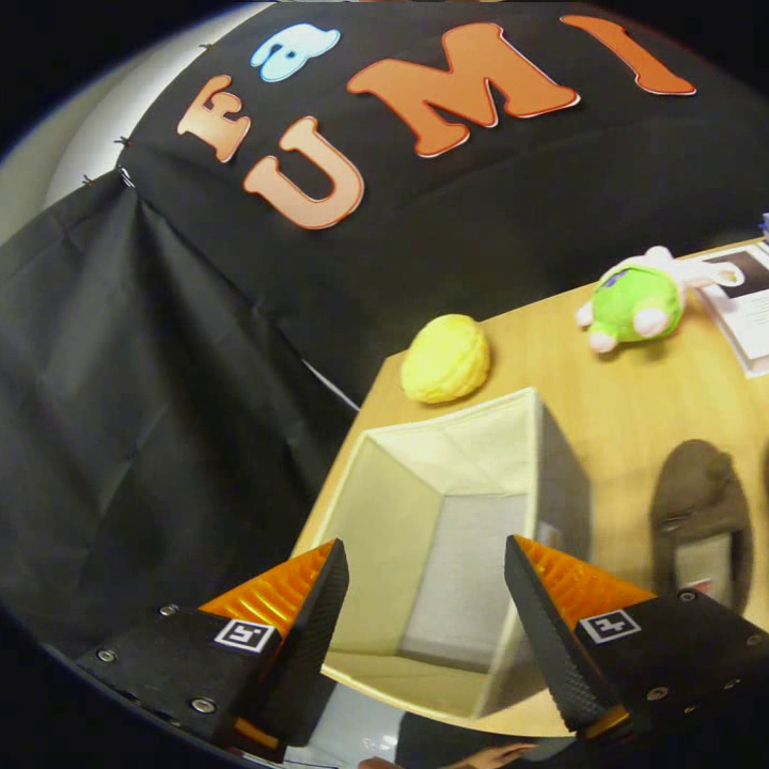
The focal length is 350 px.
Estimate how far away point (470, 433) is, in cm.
29.6
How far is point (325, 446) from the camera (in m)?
1.032
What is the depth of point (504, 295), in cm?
75.4
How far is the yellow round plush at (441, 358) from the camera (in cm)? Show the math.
Real size ≈ 14.0 cm
Edges: (402, 363), (488, 353)
Apparent size = √((488 − 402)² + (363 − 353)²) = 87 px
Depth = focal length × real size / apparent size = 350 × 14.0 / 87 = 56.3 cm
